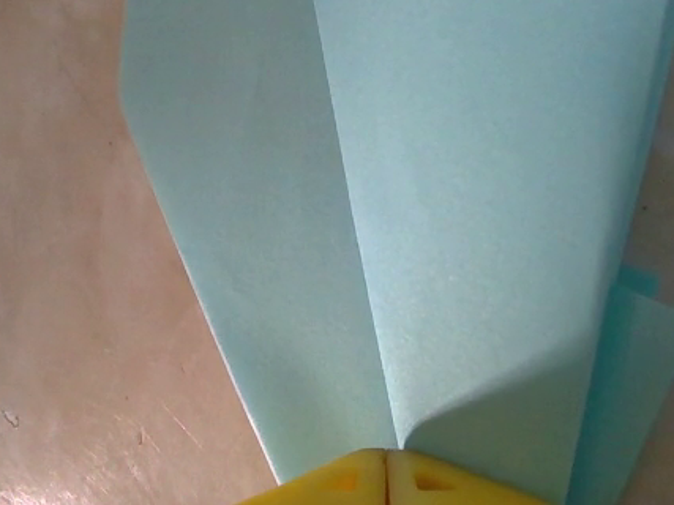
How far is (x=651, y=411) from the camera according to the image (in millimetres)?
73

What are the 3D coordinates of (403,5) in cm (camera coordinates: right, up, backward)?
(0.9, 3.4, -8.4)

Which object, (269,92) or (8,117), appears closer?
(269,92)

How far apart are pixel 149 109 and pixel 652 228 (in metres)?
0.090

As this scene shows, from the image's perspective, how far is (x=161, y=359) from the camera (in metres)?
0.123

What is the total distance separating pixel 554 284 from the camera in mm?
75

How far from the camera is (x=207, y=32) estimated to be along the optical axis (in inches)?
4.22

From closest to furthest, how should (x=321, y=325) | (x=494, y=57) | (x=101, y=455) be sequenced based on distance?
1. (x=494, y=57)
2. (x=321, y=325)
3. (x=101, y=455)

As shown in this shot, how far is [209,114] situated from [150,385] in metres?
0.055

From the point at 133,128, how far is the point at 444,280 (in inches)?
2.82

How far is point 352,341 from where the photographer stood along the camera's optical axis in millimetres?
95

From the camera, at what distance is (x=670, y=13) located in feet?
0.219

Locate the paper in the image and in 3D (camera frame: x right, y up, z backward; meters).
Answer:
(460,149), at (0.016, 0.014, -0.081)

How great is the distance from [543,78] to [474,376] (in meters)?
0.040

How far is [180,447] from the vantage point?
0.401 ft

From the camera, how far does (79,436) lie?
5.53 inches

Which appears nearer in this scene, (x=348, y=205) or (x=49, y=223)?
(x=348, y=205)

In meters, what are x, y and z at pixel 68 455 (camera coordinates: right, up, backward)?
(-0.060, -0.046, -0.143)
